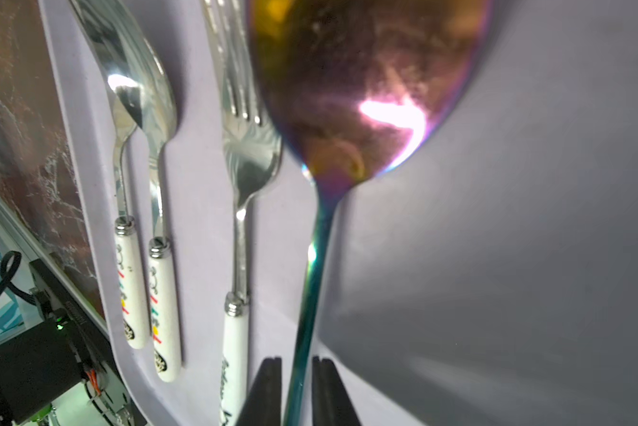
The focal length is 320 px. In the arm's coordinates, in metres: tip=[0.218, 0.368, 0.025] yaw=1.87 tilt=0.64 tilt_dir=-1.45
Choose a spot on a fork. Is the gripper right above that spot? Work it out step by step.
Fork: at (247, 147)
Going straight down, the gripper lands at: (306, 362)
Error right in the picture ≈ -0.025 m
Error up in the picture ≈ 0.059 m
Picture right, in the arm's axes = (cos(yaw), sin(yaw)) = (cos(1.87), sin(1.87)) = (-0.295, 0.956)
Picture up, in the arm's axes = (-sin(yaw), cos(yaw)) = (-0.956, -0.295)
Move = error right · picture right + error up · picture up = -0.025 · (-0.295, 0.956) + 0.059 · (-0.956, -0.295) = (-0.049, -0.041) m
Target = tip + move = (0.218, 0.368) + (-0.049, -0.041) = (0.169, 0.327) m
Length of the move = √((-0.049)² + (-0.041)²) = 0.064 m
Lined up (within 0.02 m)? 0.064 ≥ 0.02, so no
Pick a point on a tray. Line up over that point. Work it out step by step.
Tray: at (588, 256)
Going straight down, the gripper lands at: (306, 362)
Error right in the picture ≈ 0.054 m
Error up in the picture ≈ 0.052 m
Picture right, in the arm's axes = (cos(yaw), sin(yaw)) = (cos(1.87), sin(1.87)) = (-0.295, 0.956)
Picture up, in the arm's axes = (-sin(yaw), cos(yaw)) = (-0.956, -0.295)
Move = error right · picture right + error up · picture up = 0.054 · (-0.295, 0.956) + 0.052 · (-0.956, -0.295) = (-0.066, 0.036) m
Target = tip + move = (0.218, 0.368) + (-0.066, 0.036) = (0.152, 0.404) m
Length of the move = √((-0.066)² + 0.036²) = 0.075 m
Lined up already (within 0.02 m)? 0.075 ≥ 0.02, so no
